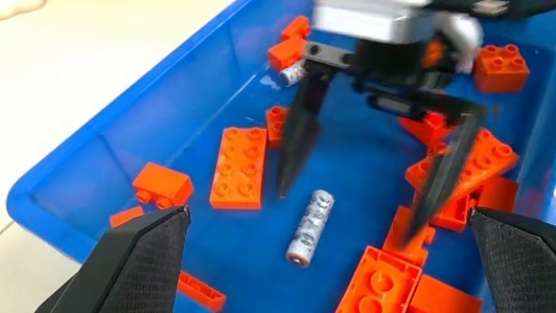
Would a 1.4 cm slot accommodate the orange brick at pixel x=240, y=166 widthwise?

No

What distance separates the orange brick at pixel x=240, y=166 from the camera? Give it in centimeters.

25.2 cm

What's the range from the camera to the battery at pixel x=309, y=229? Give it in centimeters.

22.3 cm

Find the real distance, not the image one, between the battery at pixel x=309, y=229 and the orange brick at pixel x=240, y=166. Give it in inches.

2.4 in

